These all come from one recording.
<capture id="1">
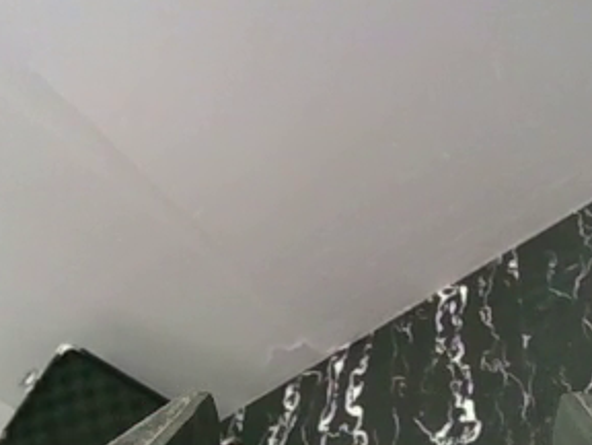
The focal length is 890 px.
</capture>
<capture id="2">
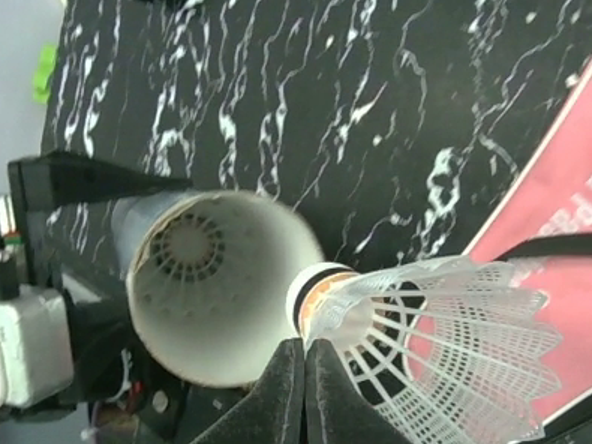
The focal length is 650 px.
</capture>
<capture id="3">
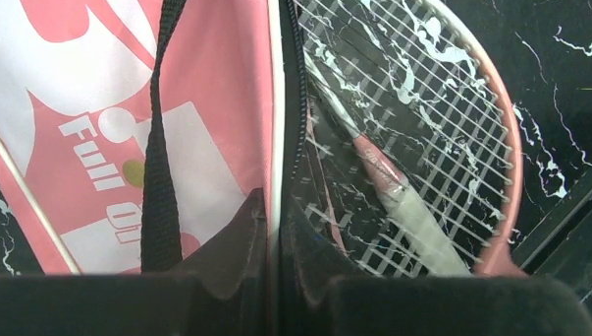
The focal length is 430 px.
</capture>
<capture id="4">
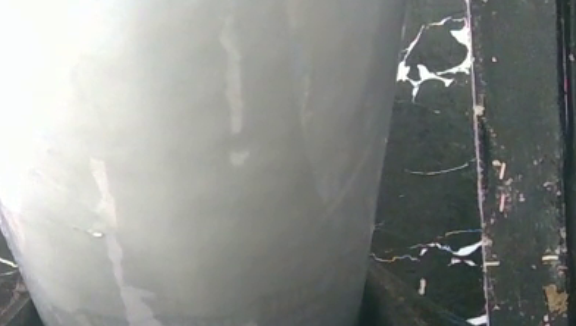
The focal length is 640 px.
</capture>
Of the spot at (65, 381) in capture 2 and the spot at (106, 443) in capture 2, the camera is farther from the spot at (106, 443) in capture 2.
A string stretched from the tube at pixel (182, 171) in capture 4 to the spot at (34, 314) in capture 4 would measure 5.7 cm.
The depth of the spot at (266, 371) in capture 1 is 107.1 cm.
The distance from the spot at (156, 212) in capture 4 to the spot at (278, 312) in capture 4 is 2.7 cm.
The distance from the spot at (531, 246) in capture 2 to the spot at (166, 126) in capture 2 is 37.9 cm.
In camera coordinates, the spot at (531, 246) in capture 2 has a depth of 36.3 cm.
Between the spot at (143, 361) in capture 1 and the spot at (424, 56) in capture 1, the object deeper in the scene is the spot at (143, 361) in capture 1.
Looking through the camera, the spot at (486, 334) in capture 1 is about 84.7 cm away.
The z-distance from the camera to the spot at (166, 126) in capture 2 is 62.4 cm.
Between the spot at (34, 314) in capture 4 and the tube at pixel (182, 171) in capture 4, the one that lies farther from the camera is the spot at (34, 314) in capture 4.
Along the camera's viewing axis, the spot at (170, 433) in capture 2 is 59.0 cm out.
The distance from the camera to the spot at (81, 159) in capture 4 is 6.6 cm.
